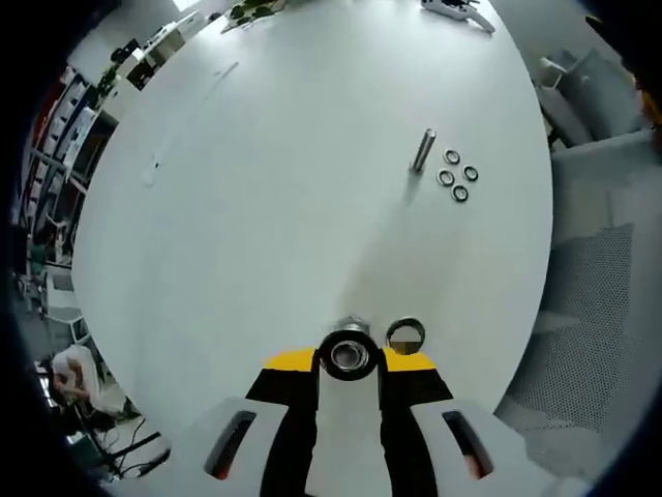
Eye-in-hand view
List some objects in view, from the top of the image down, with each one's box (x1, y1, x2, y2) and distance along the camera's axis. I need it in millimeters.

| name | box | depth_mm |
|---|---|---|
| small metal washer | [444, 149, 460, 165] | 201 |
| metal ring | [462, 165, 479, 182] | 197 |
| small metal washer | [437, 169, 455, 186] | 199 |
| metal ring | [451, 184, 469, 203] | 196 |
| metal ring | [386, 317, 426, 350] | 182 |

